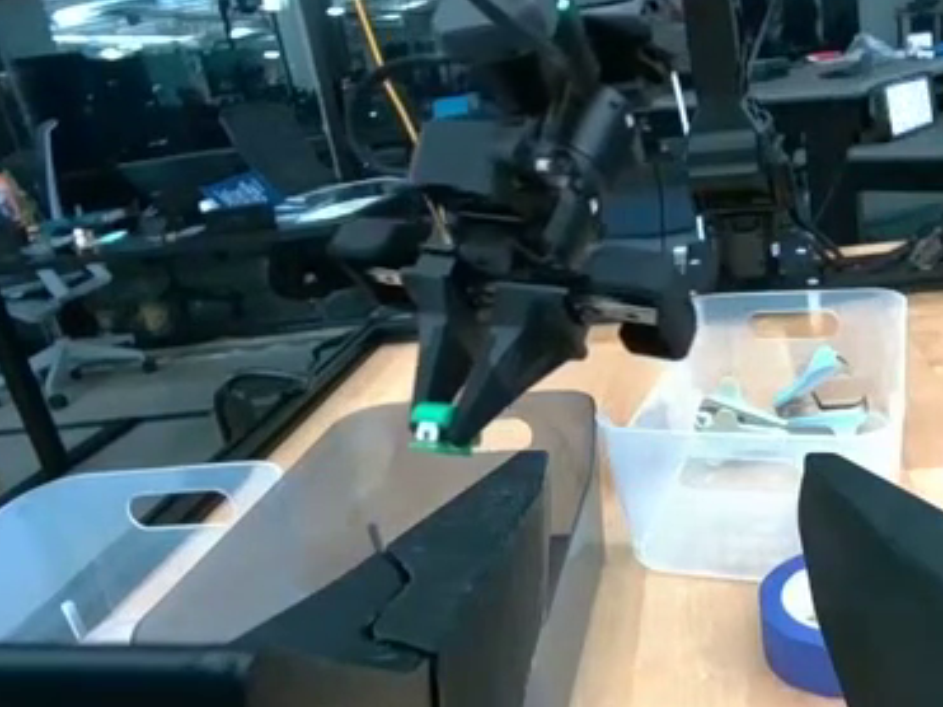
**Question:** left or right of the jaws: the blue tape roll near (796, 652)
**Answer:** right

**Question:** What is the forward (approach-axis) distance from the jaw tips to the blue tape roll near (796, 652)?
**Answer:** 17.3 cm

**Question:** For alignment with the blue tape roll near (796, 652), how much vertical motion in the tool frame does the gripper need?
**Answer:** down by 17.5 cm

